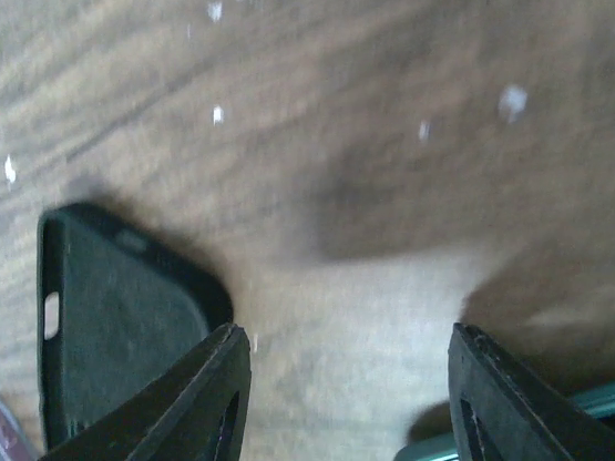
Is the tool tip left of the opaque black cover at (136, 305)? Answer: Nope
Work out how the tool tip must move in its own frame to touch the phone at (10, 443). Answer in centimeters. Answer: Left by 17.6 centimeters; down by 14.1 centimeters; forward by 7.4 centimeters
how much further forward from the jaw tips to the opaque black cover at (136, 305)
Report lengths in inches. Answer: Approx. 1.5 inches
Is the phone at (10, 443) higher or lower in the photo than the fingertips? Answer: Lower
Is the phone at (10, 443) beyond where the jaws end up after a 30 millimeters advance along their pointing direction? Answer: Yep
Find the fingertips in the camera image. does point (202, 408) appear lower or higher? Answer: Lower
